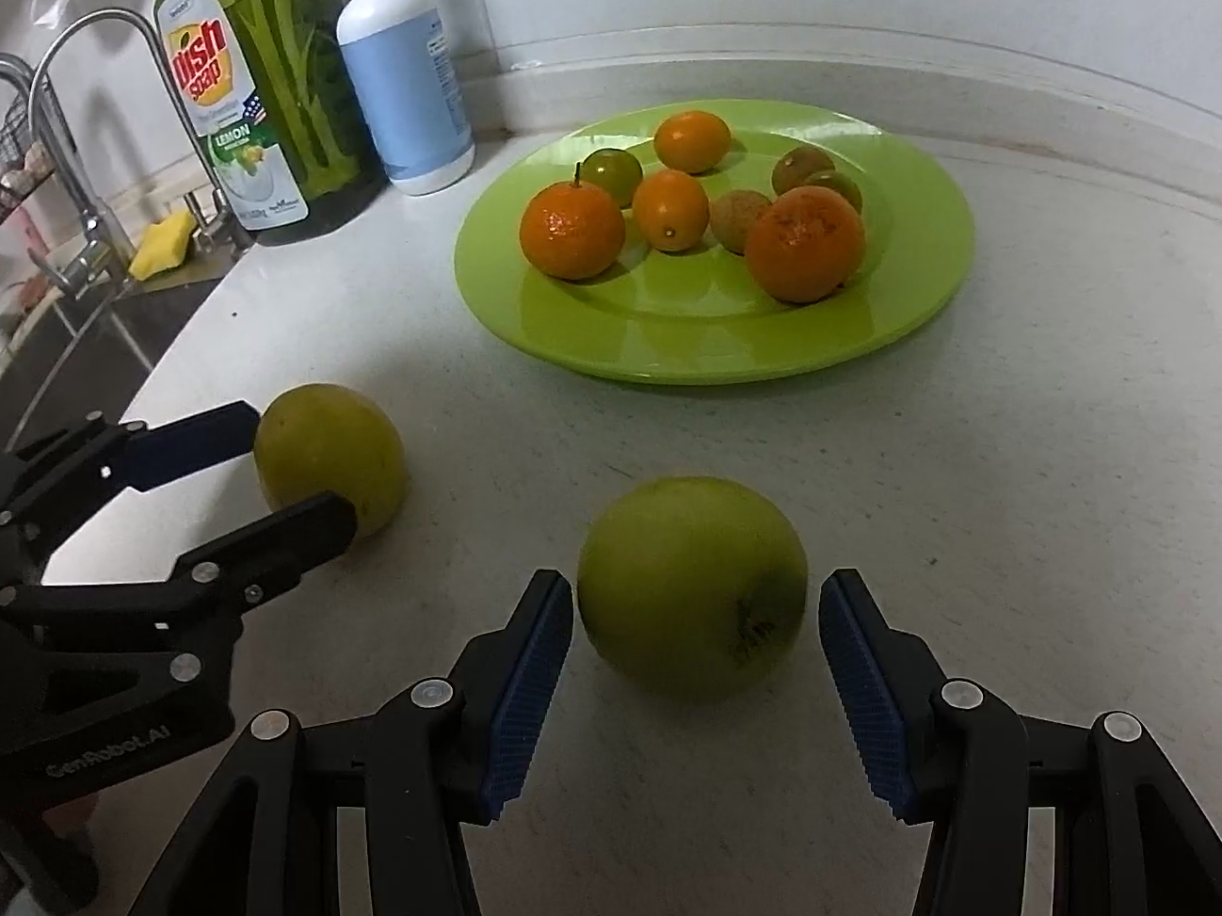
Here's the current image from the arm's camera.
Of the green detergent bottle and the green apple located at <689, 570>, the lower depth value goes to the green apple.
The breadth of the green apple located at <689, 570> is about 45mm.
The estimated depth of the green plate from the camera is 201mm.
